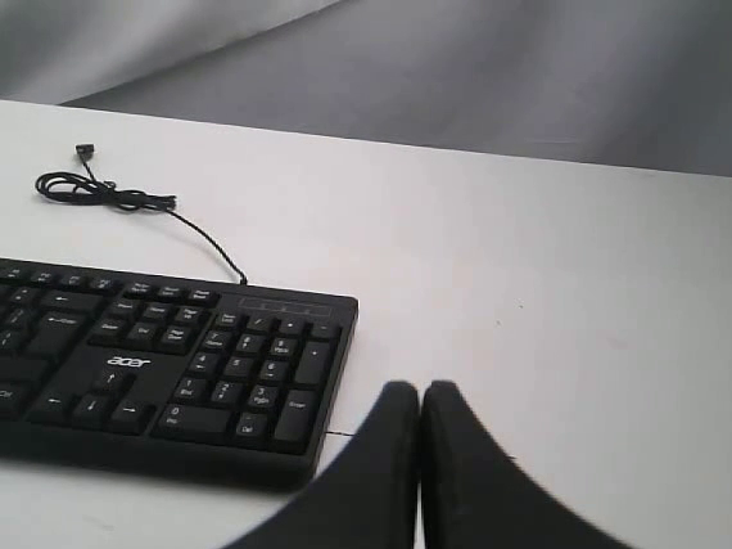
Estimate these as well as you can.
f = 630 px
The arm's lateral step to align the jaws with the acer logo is 157 mm to the left.
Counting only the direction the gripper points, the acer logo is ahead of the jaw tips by 211 mm.
